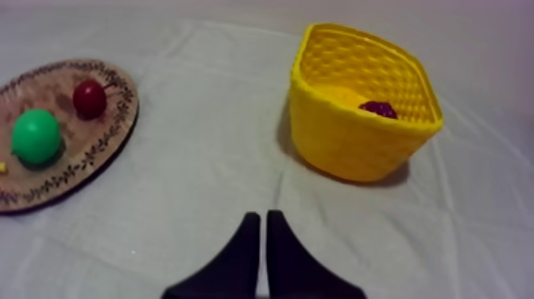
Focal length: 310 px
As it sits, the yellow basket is 4.2 in tall.
